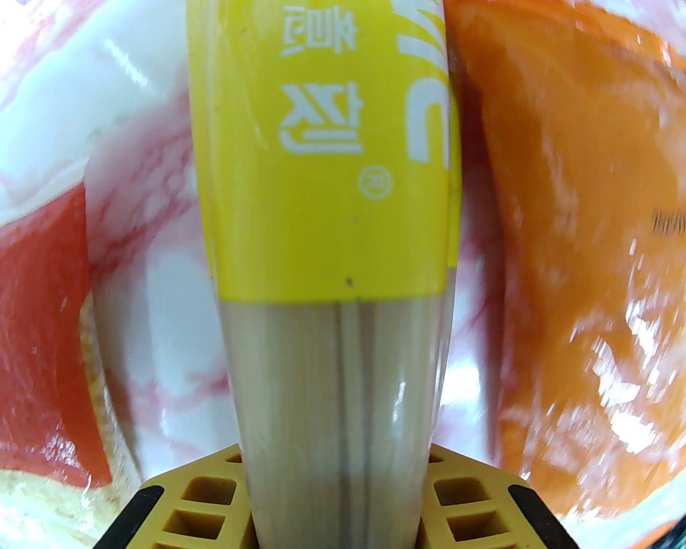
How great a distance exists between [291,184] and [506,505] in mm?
69

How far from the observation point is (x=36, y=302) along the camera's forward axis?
0.069 m

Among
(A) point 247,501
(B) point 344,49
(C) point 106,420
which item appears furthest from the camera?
(C) point 106,420

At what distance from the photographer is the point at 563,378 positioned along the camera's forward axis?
0.213ft

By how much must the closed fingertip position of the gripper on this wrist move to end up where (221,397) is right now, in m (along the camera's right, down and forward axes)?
(-0.028, -0.010, 0.008)

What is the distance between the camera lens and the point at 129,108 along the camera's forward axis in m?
0.087

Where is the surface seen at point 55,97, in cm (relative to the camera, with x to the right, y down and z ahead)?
(-10.1, -6.5, 8.6)

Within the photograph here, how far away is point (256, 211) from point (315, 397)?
0.081 ft

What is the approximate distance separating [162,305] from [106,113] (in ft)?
0.212

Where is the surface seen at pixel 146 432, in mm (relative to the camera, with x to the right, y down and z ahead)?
(-64, 53, 102)

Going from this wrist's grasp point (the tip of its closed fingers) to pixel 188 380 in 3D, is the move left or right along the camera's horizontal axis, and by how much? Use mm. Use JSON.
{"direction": "left", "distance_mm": 38}

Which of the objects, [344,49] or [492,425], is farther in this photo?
[492,425]

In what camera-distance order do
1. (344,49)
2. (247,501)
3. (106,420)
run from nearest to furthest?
(344,49) → (247,501) → (106,420)

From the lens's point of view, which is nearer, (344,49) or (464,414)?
(344,49)

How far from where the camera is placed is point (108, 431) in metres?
0.086

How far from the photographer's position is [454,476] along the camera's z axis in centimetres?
6.7

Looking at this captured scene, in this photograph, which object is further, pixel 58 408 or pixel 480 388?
pixel 480 388

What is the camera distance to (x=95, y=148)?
0.089m

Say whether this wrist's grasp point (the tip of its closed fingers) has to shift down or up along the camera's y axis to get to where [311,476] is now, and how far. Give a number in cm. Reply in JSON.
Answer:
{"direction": "up", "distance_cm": 1.7}

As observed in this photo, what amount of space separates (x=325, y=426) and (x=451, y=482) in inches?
1.72

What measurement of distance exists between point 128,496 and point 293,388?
99mm

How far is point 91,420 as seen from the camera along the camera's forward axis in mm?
79

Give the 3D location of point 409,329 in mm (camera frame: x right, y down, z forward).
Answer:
(10, 7, 46)

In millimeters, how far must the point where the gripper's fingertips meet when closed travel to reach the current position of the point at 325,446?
51

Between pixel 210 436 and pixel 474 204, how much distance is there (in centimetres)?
10.4

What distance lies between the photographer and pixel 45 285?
71 millimetres

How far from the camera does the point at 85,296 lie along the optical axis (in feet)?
0.263
